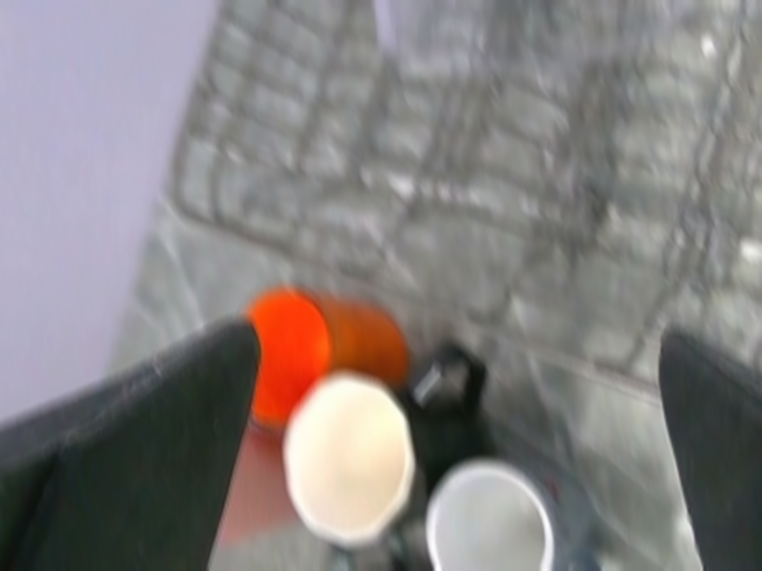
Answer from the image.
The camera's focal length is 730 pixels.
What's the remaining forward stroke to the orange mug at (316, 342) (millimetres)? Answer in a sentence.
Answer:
Counting only the direction the gripper points, the orange mug at (316, 342) is ahead of the jaw tips by 166 mm.
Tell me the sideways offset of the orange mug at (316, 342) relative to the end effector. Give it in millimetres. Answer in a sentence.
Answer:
The TCP must translate sideways to align with the orange mug at (316, 342), by 94 mm to the left.
